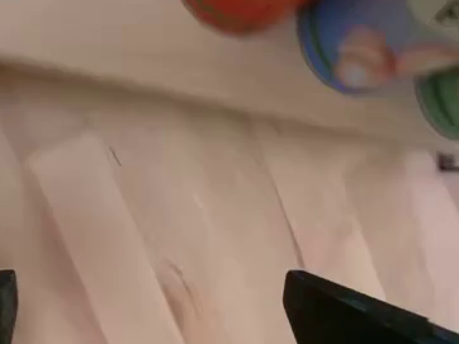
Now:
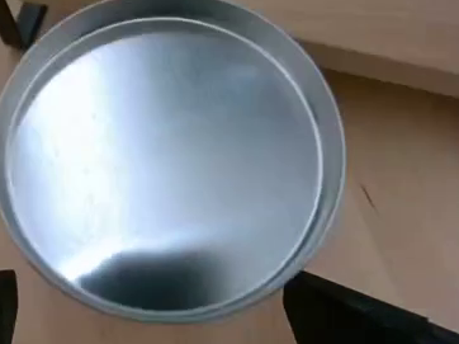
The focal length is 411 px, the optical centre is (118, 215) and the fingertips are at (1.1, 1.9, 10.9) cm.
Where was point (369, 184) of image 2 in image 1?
[116, 148]
